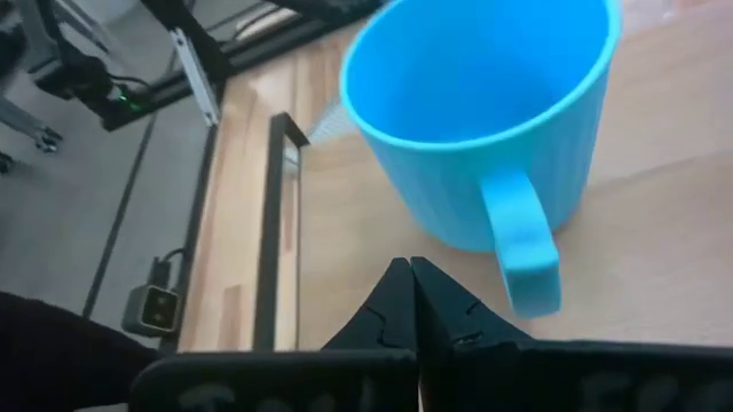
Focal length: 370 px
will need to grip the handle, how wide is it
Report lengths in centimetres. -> 1.4
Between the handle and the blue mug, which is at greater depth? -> blue mug
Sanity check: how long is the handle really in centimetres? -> 4.2
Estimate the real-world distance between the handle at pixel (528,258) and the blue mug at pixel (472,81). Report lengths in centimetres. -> 10.9
